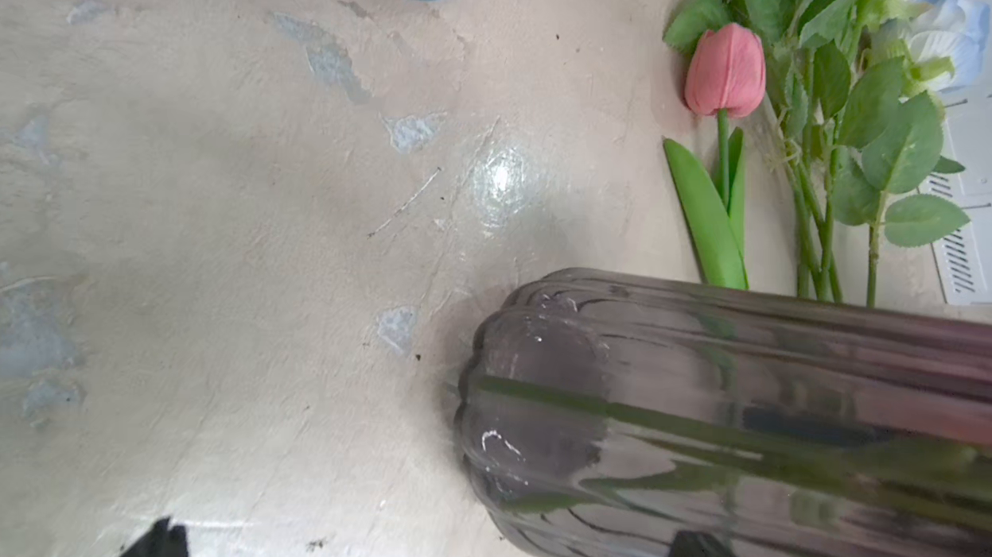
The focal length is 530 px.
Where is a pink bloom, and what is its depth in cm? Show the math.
Pixel: (725, 69)
Opposite edges: (724, 108), (728, 24)
Size in the image = √((728 − 724)² + (108 − 24)²) = 84 px
Actual size ≈ 4.0 cm
Depth = focal length × actual size ÷ size in the image = 530 × 4.0 ÷ 84 = 25.2 cm
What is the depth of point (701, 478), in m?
0.128
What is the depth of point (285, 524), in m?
0.168
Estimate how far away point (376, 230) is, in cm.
19.1
